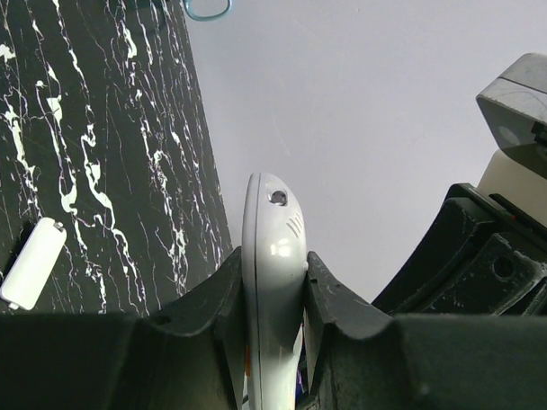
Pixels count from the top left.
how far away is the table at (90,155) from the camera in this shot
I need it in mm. 319 mm
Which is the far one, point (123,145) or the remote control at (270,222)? point (123,145)
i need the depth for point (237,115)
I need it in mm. 751 mm
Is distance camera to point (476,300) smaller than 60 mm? no
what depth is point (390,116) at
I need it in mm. 721 mm
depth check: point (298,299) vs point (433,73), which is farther point (433,73)
